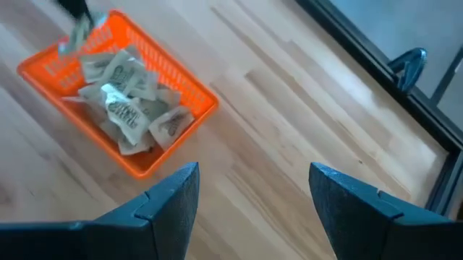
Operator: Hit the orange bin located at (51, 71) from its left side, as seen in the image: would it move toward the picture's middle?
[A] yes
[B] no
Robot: [A]
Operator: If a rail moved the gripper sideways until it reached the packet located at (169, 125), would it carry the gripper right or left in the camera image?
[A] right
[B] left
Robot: [B]
